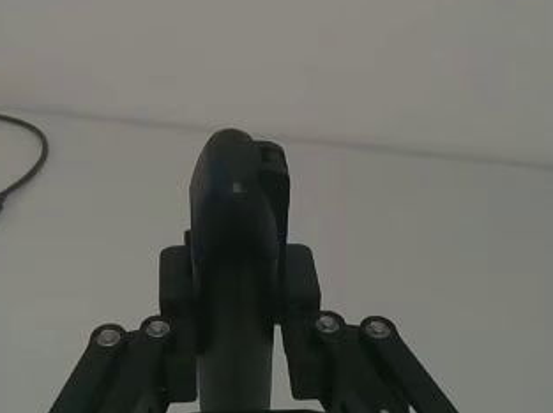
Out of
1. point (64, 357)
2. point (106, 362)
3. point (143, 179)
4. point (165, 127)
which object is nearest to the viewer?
point (106, 362)

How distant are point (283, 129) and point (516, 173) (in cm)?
20.0

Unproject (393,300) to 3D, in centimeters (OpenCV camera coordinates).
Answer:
(7.5, 6.0, 46.9)

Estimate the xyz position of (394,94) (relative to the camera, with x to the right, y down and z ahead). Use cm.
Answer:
(10.0, -9.6, 59.6)

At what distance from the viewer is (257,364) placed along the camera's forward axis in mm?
166

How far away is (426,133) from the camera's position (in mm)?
614

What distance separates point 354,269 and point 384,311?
1.61 inches

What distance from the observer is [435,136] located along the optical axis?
2.020ft

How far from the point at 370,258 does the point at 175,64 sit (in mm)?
242

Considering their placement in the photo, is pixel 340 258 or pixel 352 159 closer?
pixel 340 258

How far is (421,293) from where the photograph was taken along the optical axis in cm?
47.6

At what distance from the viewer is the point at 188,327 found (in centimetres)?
16.0

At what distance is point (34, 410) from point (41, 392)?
0.040 ft

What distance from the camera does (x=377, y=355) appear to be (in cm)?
15.3

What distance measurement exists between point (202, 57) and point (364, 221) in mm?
199

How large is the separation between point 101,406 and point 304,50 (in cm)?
47.6

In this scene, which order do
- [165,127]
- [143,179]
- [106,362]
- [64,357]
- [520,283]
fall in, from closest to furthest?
[106,362], [64,357], [520,283], [143,179], [165,127]

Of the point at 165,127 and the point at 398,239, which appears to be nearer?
the point at 398,239

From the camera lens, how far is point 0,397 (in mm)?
381

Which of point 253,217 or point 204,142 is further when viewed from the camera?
point 204,142

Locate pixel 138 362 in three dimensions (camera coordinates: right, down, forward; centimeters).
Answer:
(-2.9, 3.3, 14.8)

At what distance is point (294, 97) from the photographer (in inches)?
23.88

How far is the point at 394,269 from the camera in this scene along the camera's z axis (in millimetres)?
495
